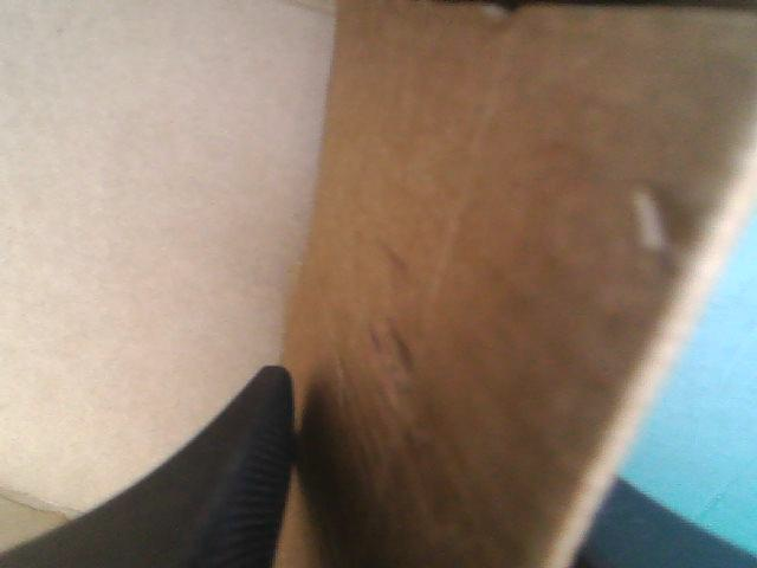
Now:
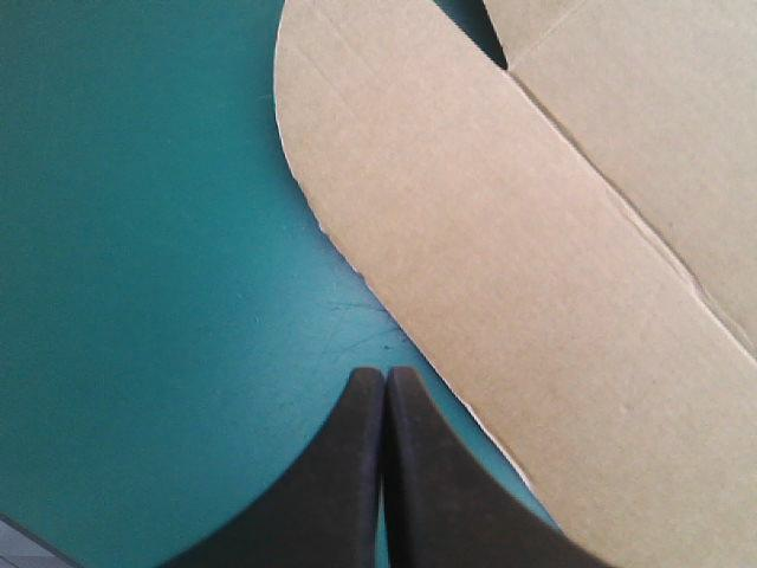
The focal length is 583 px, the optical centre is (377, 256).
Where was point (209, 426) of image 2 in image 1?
out of view
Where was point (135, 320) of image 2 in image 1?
out of view
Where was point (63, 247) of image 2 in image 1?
out of view
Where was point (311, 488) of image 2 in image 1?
on the gripper
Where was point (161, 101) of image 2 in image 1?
out of view
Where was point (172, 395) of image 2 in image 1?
out of view
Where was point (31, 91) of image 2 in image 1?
out of view
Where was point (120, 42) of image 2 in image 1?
out of view
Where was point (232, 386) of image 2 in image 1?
out of view
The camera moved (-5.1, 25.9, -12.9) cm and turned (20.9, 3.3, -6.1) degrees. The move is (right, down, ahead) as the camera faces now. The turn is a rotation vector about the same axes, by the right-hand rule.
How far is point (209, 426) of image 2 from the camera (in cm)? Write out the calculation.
Match in image 1: out of view, so can't triangulate
Depth ≈ 25.5 cm
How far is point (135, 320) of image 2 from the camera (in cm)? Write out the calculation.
Match in image 1: out of view, so can't triangulate
Depth ≈ 26.3 cm
